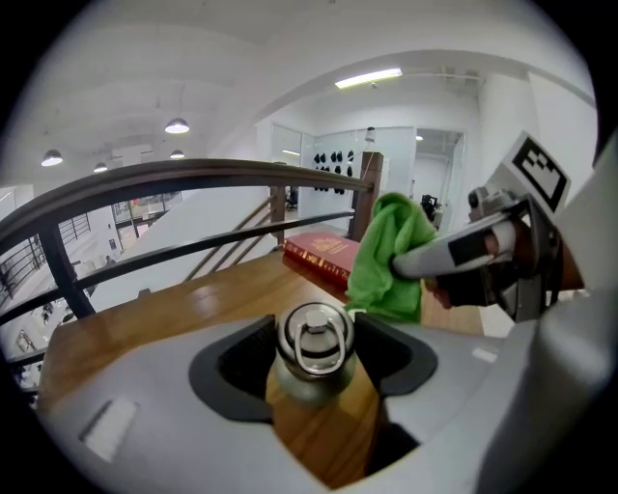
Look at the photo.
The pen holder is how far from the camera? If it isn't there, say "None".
None
